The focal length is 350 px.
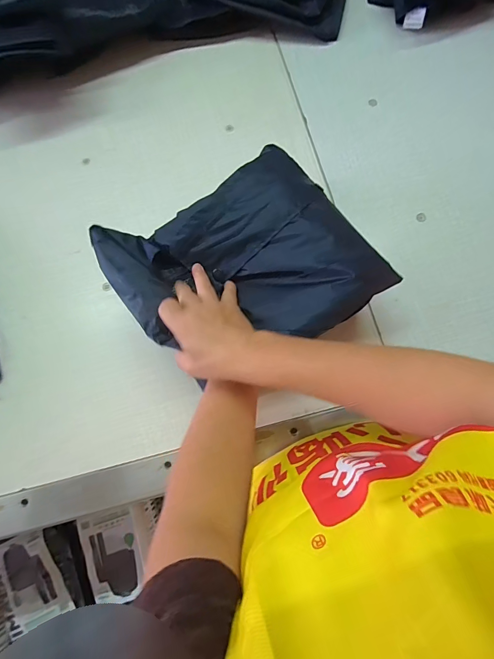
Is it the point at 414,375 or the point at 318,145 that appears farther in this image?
the point at 318,145

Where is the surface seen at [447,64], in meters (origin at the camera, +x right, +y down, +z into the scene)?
(0.334, -0.442, 0.577)

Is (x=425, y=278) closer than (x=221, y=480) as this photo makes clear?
No

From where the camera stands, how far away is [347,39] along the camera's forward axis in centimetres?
60.6

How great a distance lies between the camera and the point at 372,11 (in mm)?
614

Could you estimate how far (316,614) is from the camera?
163mm

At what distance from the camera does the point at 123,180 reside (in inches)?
22.05

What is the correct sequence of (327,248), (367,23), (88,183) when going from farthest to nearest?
(367,23) > (88,183) > (327,248)

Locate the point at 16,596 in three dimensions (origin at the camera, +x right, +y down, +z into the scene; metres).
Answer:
(-0.627, 0.725, 0.940)

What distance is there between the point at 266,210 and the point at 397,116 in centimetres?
34.8

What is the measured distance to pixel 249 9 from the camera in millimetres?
576

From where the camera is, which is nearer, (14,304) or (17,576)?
(14,304)

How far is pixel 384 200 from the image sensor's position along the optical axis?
0.531m

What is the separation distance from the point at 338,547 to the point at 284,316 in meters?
0.225

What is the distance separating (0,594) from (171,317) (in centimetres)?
113.0

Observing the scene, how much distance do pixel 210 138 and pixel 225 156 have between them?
0.143ft

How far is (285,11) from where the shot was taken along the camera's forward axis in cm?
57.3

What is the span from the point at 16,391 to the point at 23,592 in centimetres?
81.3

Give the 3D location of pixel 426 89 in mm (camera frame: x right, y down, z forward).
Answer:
(300, -400, 578)

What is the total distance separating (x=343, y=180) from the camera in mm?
541

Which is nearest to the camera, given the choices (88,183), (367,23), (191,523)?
(191,523)

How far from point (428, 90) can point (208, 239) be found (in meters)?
0.485

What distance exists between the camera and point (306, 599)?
6.74 inches
